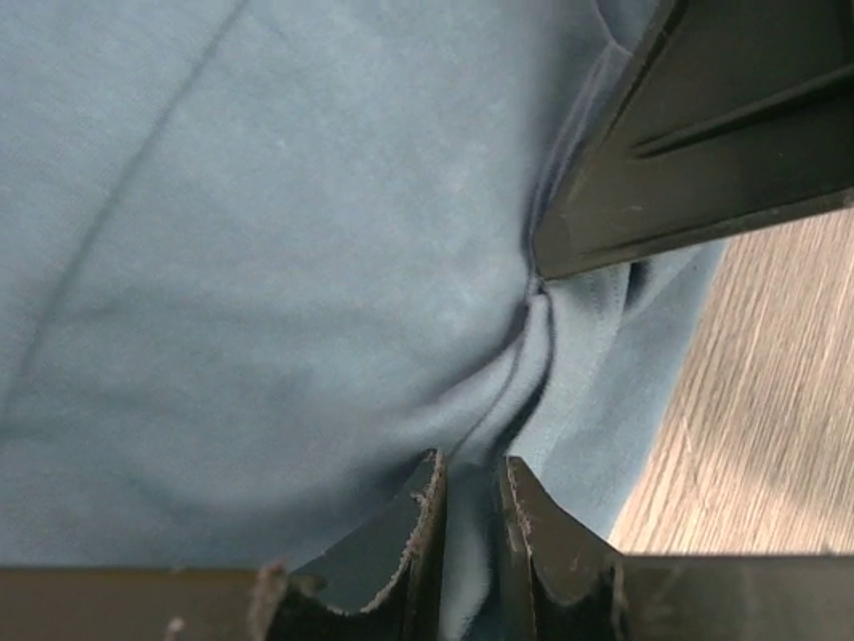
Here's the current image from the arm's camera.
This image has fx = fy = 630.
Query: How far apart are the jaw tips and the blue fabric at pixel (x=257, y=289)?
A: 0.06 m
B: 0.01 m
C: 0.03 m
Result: A
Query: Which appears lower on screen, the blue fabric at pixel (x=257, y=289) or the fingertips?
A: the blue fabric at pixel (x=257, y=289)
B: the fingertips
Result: B
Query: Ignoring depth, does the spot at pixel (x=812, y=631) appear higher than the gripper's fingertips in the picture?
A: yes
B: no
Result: B
